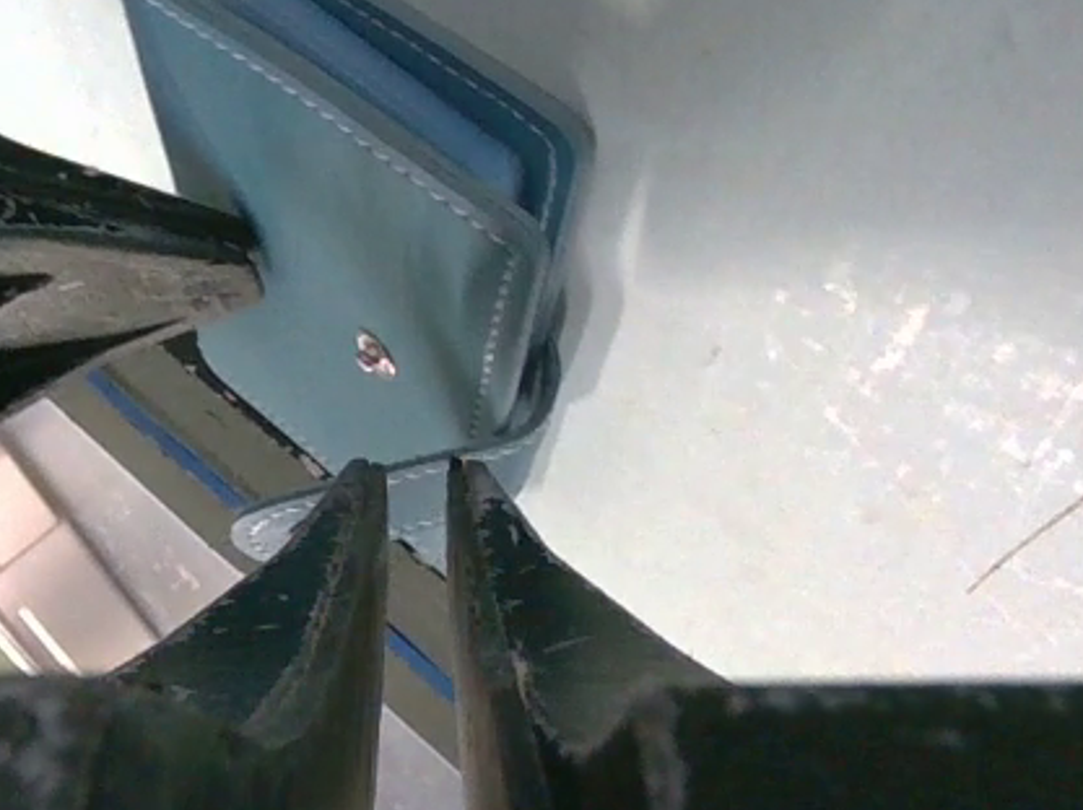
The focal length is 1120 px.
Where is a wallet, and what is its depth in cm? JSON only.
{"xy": [351, 131], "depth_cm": 13.4}
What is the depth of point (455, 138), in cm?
13.4
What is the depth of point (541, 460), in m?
0.192
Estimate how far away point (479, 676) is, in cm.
8.2
